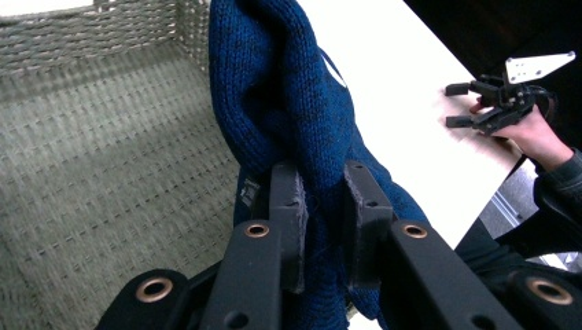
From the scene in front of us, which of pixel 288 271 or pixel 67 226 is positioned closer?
pixel 288 271

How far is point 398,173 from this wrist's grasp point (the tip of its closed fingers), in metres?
0.377

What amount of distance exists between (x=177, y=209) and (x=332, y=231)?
0.846 ft

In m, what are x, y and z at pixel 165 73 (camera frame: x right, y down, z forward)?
(-0.161, -0.117, 0.379)

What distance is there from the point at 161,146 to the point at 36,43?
0.512 ft

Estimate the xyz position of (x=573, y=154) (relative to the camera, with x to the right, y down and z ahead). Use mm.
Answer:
(488, -18, 512)

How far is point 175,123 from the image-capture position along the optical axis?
0.355 metres

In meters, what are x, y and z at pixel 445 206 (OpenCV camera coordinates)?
(0.240, 0.065, 0.462)

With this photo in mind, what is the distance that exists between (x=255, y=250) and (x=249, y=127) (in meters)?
0.050

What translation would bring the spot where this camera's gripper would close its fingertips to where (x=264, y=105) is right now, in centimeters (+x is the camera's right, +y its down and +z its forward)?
(-2.0, -3.1, 0.2)

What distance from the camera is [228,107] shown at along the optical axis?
9.8 cm

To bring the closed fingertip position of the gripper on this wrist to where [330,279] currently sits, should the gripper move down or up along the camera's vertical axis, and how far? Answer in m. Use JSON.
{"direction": "down", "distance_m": 0.029}

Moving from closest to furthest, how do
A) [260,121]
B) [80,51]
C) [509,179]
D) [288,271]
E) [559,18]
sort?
[288,271]
[260,121]
[80,51]
[559,18]
[509,179]

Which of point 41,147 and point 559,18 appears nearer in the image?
point 41,147

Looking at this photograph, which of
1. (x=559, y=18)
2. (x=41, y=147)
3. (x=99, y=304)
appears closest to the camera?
(x=99, y=304)

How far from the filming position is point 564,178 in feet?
1.696

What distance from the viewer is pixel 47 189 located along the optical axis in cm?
28.1

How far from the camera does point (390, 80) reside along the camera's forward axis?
546 millimetres

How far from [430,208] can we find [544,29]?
1.230 m

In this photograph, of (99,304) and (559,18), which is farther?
(559,18)

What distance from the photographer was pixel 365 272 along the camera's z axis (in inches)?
3.20

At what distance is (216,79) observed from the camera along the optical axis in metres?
0.095

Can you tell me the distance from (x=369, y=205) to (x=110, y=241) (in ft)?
0.938

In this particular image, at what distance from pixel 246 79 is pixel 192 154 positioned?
0.269 meters

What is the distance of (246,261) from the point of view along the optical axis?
6.1 centimetres

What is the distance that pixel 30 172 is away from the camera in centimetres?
28.1

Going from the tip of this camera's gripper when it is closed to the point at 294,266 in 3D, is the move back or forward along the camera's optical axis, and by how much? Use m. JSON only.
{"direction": "back", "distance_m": 0.033}
